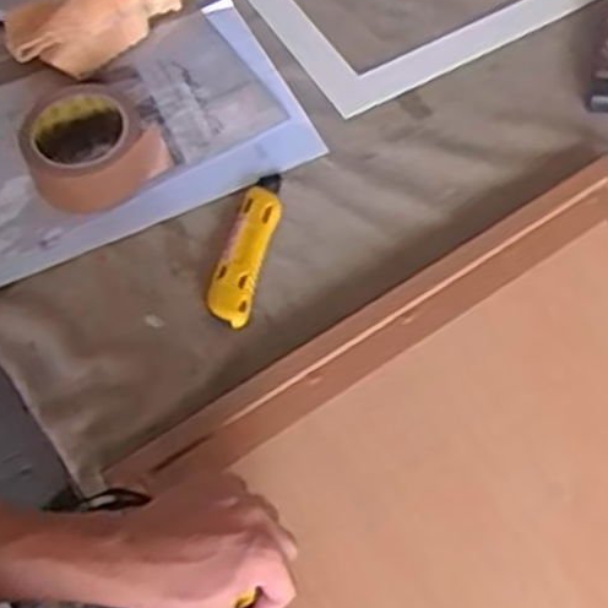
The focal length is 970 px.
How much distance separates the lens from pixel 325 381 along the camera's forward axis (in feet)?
2.405

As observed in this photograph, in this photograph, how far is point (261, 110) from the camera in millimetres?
889

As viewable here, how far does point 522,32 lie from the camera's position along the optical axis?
930mm

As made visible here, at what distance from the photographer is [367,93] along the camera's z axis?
0.890 meters

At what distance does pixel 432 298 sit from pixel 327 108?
0.223m

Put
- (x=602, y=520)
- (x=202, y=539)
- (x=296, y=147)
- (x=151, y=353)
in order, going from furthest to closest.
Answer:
(x=296, y=147) → (x=151, y=353) → (x=602, y=520) → (x=202, y=539)

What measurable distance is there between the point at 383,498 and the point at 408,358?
109 mm

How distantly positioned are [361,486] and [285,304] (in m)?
0.163

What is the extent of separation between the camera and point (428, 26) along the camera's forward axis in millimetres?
931

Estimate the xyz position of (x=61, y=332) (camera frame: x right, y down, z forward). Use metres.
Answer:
(-0.190, 0.022, 0.772)

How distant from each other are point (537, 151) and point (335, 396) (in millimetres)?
297

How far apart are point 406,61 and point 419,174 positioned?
0.130 metres

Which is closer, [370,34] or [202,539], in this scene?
[202,539]

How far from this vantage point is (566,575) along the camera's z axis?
663mm

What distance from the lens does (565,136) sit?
2.814 feet

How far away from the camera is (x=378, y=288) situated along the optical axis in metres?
0.774

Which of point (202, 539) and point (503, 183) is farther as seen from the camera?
point (503, 183)

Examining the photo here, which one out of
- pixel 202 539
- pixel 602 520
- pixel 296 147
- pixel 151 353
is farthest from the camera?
pixel 296 147

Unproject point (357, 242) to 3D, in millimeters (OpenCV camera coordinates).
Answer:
(44, -52, 810)

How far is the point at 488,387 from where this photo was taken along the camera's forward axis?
72.0 centimetres

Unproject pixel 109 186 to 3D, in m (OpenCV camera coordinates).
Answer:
(-0.165, -0.099, 0.818)

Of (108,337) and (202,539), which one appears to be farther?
(108,337)

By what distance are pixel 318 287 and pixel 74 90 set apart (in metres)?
0.280
